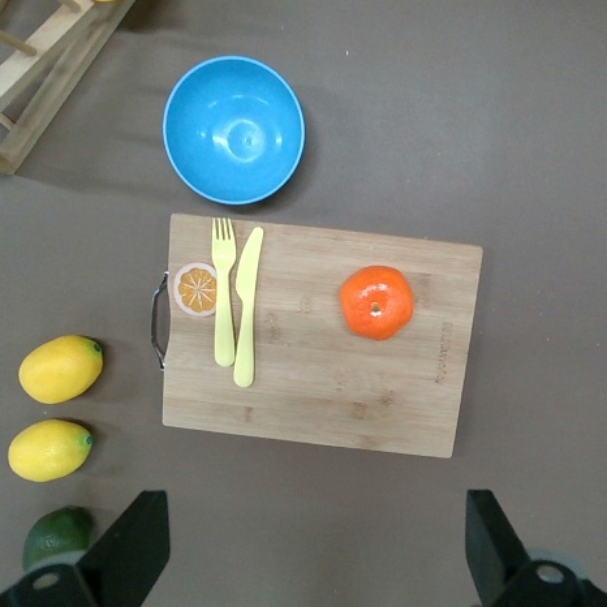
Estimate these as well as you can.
Lateral offset direction of the orange at (377, 297) relative to the TCP: left or right?
right
Estimate the vertical offset, in the gripper's frame, from the end-effector axis to the orange at (377, 297). Report lengths in centimeters.
4.7 up
